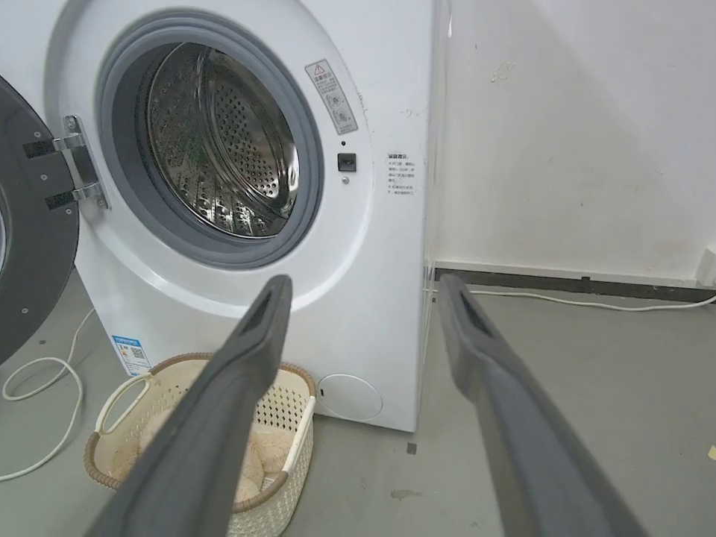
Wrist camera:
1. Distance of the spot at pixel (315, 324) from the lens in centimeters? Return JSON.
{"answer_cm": 55.7}
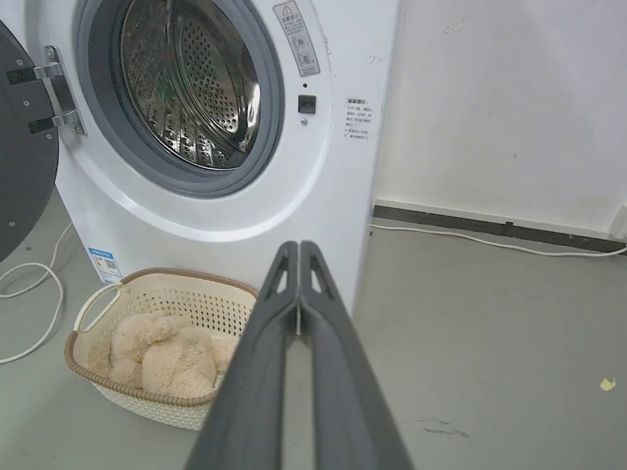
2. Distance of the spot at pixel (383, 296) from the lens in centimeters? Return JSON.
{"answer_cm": 80.1}
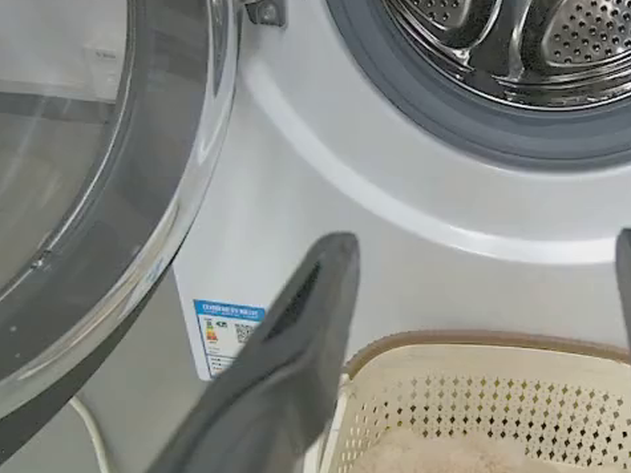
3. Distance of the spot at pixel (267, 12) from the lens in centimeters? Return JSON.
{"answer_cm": 48.8}
